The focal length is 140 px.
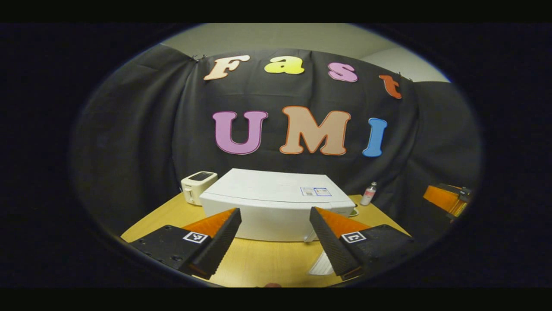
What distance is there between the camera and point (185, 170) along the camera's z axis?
2.352ft

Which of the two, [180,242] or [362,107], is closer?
[180,242]

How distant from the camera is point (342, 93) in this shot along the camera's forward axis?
2.018ft

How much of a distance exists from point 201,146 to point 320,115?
675 millimetres

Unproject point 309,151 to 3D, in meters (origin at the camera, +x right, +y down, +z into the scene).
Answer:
(0.168, -0.033, 0.672)

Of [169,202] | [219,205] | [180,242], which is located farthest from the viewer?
[169,202]

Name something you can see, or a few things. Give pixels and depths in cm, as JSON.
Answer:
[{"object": "white microwave", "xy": [276, 203], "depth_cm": 33.4}, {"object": "cream toaster", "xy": [198, 185], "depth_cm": 53.7}]

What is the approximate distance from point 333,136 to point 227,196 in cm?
57.3

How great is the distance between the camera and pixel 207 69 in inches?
25.72

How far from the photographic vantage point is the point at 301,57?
61.5 centimetres

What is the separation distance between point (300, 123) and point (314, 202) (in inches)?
17.92

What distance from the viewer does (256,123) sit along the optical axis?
67.3 centimetres

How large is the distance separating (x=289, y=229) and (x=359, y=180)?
530 millimetres

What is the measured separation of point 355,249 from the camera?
6.2cm

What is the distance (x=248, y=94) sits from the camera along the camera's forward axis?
653mm

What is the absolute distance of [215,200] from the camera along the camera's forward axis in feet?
1.046

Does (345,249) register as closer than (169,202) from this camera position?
Yes

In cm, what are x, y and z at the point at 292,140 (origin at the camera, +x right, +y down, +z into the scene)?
(7.9, -9.5, 66.9)
